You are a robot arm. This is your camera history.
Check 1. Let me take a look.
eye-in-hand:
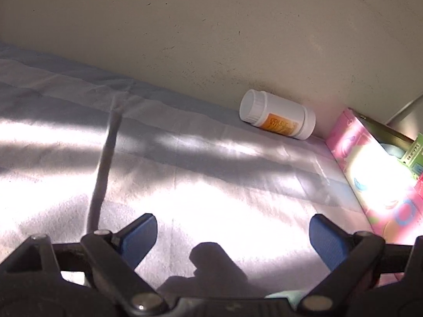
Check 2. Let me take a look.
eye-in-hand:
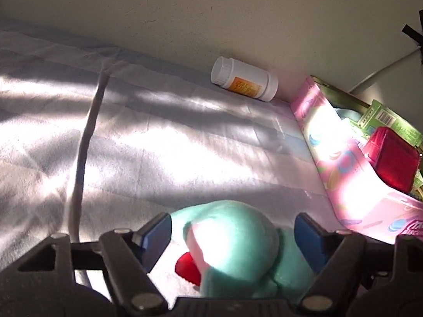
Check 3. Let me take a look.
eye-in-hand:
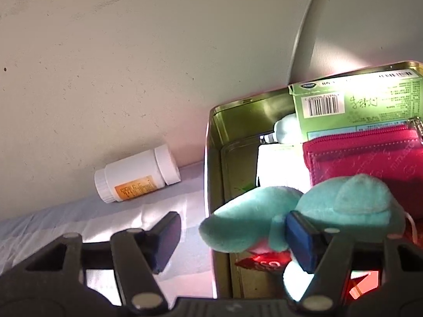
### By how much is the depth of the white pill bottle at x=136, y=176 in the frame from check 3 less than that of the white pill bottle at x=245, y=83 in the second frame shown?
11.6 cm

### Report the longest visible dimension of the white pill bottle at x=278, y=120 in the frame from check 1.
Approx. 11.2 cm

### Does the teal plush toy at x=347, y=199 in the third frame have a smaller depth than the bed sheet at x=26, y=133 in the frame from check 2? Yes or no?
Yes

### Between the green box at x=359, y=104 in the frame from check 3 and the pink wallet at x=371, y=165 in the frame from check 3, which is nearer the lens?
The pink wallet

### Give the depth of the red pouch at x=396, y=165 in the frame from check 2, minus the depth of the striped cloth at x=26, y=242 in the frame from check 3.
6.3 cm

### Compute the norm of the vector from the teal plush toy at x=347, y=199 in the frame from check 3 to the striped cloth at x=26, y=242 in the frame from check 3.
Approx. 40.4 cm

